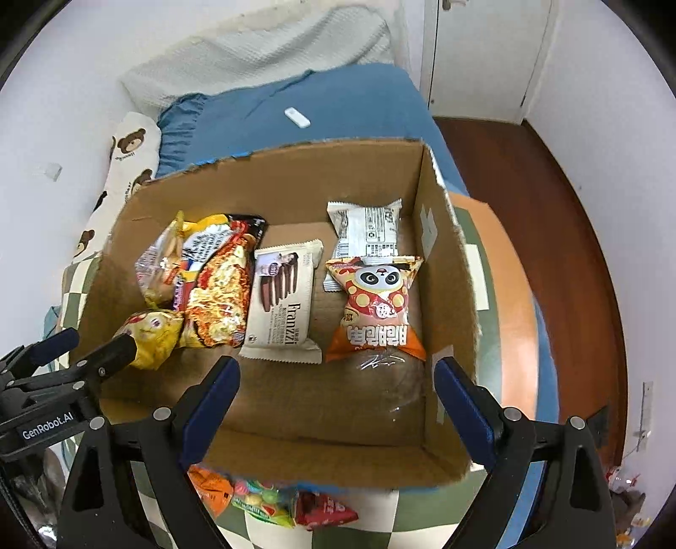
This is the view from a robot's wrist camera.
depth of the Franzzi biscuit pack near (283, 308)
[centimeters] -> 22.2
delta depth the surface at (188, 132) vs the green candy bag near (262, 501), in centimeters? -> 73.5
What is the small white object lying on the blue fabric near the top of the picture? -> A small white rectangular object, possibly a remote
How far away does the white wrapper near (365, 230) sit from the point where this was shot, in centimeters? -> 23.4
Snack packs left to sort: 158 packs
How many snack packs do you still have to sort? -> 158 packs
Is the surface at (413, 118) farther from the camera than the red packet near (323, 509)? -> yes
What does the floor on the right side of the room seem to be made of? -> It seems to be made of dark reddish-brown wood or a wood-look material.
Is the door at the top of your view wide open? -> No, it's closed.
